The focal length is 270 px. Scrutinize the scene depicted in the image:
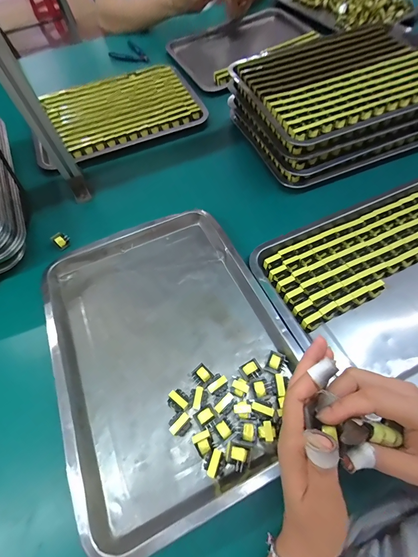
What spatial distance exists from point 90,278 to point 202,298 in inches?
6.89

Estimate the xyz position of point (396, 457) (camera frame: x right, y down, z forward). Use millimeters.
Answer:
(144, 138, 209)

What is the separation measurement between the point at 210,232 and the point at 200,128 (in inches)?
12.80

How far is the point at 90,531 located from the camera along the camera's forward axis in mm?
254

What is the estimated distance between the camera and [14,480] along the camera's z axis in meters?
0.311

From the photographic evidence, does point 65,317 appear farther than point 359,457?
Yes

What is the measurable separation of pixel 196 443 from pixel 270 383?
0.340 ft

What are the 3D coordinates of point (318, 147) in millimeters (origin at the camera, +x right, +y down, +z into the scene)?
(189, -227, 472)

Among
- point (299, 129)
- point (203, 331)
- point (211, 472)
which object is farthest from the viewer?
point (299, 129)

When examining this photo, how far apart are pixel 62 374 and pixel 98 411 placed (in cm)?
6.3

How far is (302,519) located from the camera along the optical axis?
0.641 ft

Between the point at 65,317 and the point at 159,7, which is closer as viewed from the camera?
the point at 65,317

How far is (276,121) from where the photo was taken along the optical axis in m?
0.468

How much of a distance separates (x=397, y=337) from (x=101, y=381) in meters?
0.382

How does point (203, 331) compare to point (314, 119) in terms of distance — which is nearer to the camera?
point (203, 331)

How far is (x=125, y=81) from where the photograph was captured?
2.346 feet

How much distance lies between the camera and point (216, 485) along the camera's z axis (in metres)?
0.281

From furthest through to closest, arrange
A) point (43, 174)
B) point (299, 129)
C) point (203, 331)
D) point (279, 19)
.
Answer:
point (279, 19) > point (43, 174) > point (299, 129) > point (203, 331)

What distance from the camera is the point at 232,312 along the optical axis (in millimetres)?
383

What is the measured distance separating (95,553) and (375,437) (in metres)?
0.266

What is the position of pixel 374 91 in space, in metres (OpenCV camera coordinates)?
(0.281, -0.318, 0.462)

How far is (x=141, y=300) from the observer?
40.1cm

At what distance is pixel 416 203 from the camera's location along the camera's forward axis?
0.435 metres
